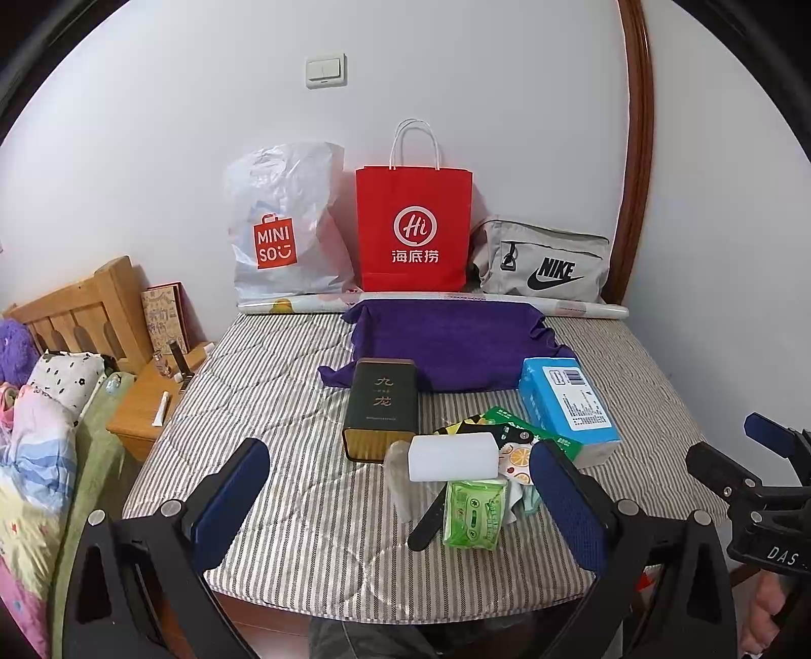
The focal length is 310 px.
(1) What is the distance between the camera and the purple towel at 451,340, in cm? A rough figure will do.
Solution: 54 centimeters.
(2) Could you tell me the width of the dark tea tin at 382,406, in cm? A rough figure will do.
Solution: 8 centimeters.
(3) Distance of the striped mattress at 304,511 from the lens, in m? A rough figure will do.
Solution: 0.29 meters.
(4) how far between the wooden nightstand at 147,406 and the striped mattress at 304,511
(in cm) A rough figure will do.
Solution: 64 centimeters.
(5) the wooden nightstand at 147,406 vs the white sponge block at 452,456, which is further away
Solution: The wooden nightstand.
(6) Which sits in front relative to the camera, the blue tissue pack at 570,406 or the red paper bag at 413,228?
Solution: The blue tissue pack.
